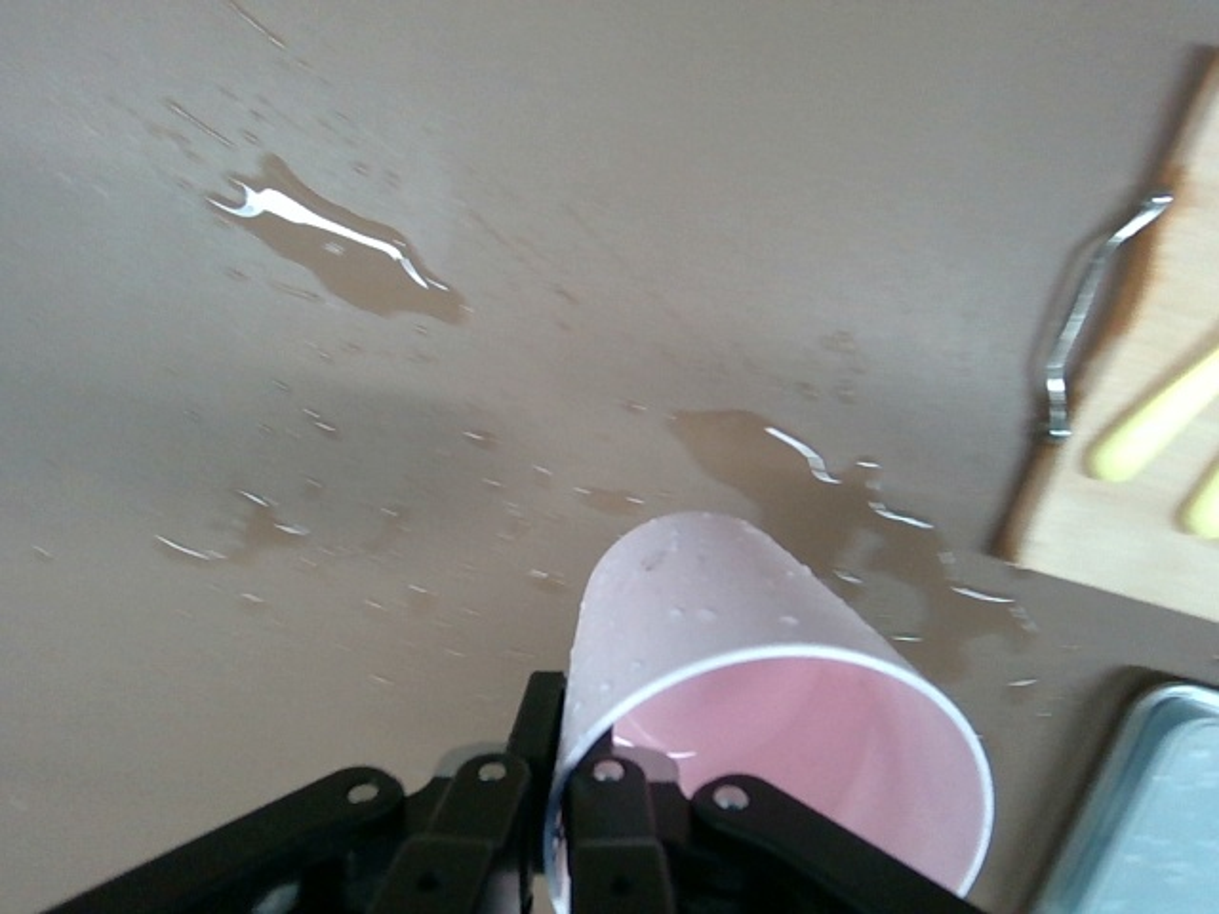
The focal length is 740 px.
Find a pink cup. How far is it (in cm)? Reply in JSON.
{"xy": [717, 657], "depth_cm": 11.5}
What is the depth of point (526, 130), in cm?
30.5
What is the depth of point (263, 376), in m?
0.322
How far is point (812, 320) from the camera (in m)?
0.329
